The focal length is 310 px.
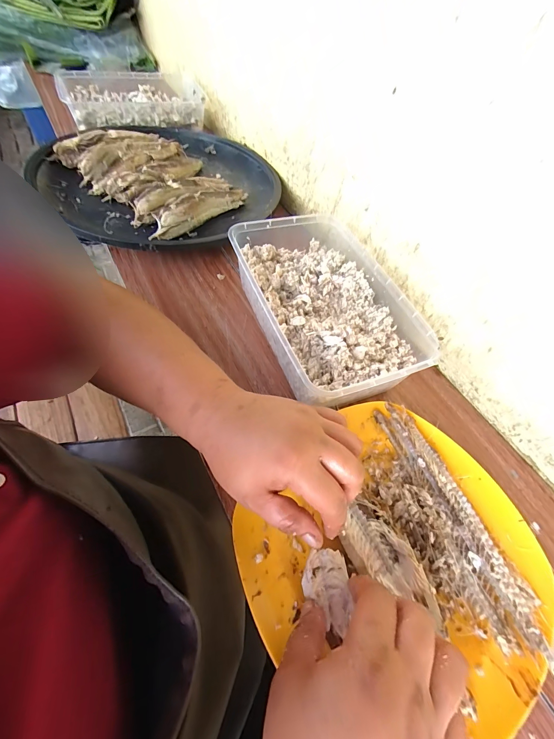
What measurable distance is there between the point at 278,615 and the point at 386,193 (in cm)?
44.7

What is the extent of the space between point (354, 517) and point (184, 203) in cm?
44.5

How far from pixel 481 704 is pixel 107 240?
0.56 m

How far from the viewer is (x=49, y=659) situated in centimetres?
17.0

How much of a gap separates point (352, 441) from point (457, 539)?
0.15 m

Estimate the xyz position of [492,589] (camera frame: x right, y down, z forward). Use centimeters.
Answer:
(17.8, 18.2, 25.9)

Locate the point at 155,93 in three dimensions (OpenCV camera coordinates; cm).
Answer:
(-24.8, -56.4, 64.0)

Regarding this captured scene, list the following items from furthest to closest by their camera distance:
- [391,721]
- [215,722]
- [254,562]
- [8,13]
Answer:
[8,13] > [215,722] > [254,562] > [391,721]

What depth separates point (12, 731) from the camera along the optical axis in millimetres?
145

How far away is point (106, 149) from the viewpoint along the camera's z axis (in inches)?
19.73

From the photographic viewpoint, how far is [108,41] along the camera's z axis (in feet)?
2.64

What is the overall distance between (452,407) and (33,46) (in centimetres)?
121.8

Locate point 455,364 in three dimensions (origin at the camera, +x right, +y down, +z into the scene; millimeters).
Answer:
(219, -6, 385)

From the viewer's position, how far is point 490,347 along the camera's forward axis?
340 mm

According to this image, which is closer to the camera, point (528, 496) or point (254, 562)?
point (254, 562)

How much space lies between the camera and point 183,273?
0.44 meters

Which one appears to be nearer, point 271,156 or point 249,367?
point 249,367

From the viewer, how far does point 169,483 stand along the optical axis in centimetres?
47.3

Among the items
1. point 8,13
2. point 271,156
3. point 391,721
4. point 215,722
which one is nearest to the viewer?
point 391,721

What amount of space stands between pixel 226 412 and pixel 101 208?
41.6cm

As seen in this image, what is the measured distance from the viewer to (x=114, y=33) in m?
0.80

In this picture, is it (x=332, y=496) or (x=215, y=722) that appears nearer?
(x=332, y=496)

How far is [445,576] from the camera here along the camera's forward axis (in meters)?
0.27
